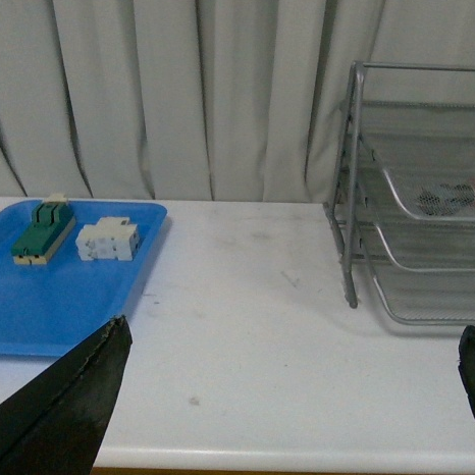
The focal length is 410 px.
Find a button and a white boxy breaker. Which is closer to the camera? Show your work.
Button: at (453, 197), depth ≈ 41.2 cm
White boxy breaker: at (106, 240), depth ≈ 56.8 cm
Depths: 41.2 < 56.8
Closer: button
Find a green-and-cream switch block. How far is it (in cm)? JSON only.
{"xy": [41, 231], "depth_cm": 59.0}
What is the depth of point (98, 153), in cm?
70.2
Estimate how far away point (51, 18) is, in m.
0.58
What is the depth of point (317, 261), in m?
0.59
